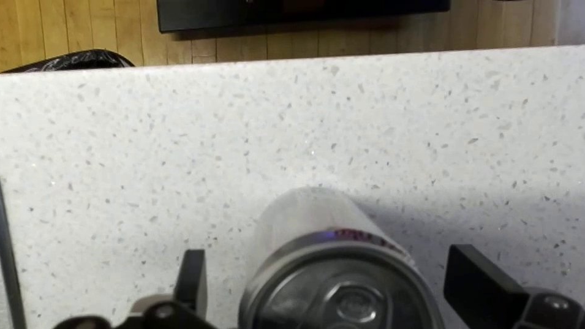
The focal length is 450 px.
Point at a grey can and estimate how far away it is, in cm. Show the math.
Location: (337, 299)
Edges: (247, 282), (416, 268)
Size in the image = sqrt((416 - 247)**2 + (282 - 268)**2) = 170 px
Real size ~ 4.6 cm
Depth = focal length * real size / size in the image = 450 * 4.6 / 170 = 12.2 cm
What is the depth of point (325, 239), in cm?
12.0
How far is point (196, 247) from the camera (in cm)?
22.2
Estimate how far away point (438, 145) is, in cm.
20.5
